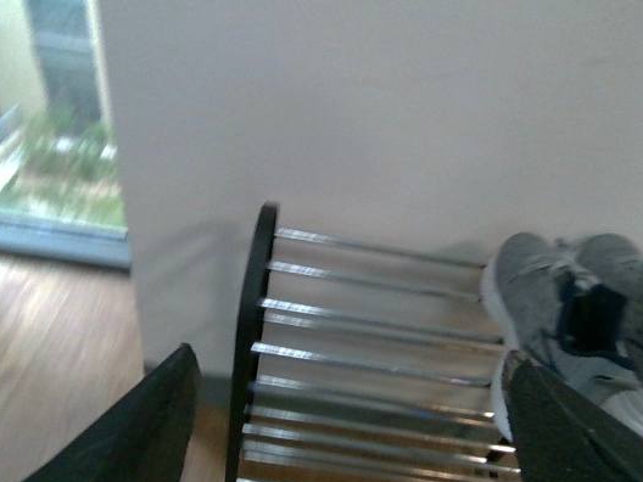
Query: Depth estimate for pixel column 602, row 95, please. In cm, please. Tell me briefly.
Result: Its depth is about 47.6 cm.
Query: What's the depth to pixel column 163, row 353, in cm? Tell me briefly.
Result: 77.6 cm or so.
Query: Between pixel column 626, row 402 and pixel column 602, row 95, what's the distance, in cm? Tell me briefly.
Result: Straight line: 28.2 cm.
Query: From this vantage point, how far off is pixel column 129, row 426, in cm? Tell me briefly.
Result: Roughly 7.2 cm.
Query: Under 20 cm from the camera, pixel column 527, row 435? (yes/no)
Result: yes
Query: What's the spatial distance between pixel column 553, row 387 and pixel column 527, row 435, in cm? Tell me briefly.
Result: Roughly 1.1 cm.
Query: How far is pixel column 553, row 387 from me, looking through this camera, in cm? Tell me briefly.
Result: Its depth is about 8.6 cm.
